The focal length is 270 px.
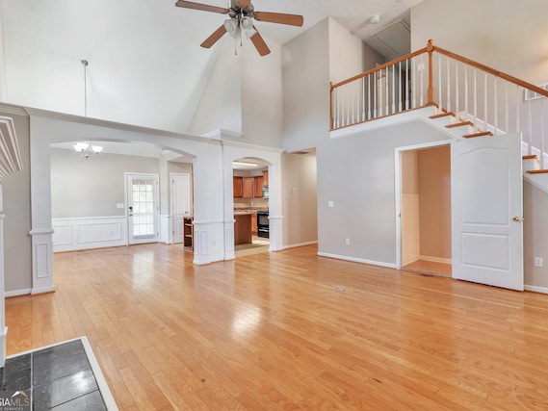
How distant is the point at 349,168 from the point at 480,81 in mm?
2533

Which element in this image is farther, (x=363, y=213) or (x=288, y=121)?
(x=288, y=121)

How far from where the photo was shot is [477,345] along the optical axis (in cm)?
216

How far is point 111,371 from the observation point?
1.94m

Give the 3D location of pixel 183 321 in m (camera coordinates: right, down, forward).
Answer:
(-0.93, 1.19, 2.74)

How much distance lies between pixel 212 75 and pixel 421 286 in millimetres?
6314

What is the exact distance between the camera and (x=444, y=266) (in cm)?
475

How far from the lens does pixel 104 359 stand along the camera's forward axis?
6.84ft

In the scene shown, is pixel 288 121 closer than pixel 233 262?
No

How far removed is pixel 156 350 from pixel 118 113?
5885 mm

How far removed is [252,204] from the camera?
10.6 m

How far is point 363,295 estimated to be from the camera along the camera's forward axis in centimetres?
339

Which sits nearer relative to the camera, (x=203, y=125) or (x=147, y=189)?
(x=203, y=125)

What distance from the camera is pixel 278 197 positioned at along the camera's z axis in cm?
651

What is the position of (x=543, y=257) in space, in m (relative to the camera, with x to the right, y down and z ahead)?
(3.39, 0.65, 3.30)

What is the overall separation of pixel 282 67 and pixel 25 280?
6450 mm

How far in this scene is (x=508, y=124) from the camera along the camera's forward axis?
13.5 ft

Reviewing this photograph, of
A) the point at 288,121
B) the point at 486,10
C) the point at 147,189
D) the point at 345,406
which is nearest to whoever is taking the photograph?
the point at 345,406

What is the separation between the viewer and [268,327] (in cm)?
255

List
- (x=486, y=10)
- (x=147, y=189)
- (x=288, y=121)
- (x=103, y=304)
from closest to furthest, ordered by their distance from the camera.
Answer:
(x=103, y=304)
(x=486, y=10)
(x=288, y=121)
(x=147, y=189)

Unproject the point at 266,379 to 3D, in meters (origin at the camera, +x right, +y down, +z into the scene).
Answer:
(-0.05, 1.18, 1.80)

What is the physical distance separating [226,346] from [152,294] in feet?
5.91

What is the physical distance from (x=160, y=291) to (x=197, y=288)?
0.50 m
